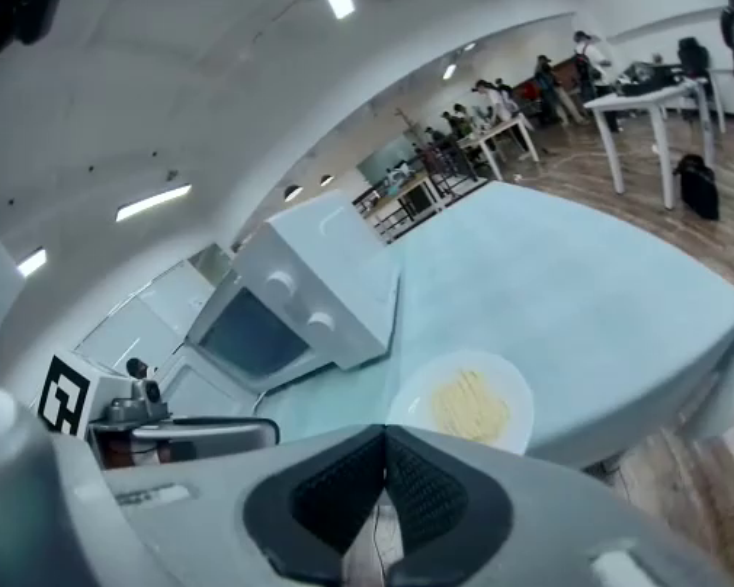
Any idea how far the point at 308,119 is from the point at 579,198? I need it in centimeters. No need to be exact. Say it as you would aloud. Three hundred seventy-two centimetres
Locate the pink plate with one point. Can't see any pink plate
Is the point at 428,234 or is the point at 577,427 the farther one from the camera? The point at 428,234
The point at 359,433 from the plate at 513,395, distance? I need it in centimeters. No need to be exact. Say it as you would aloud. Fifteen centimetres
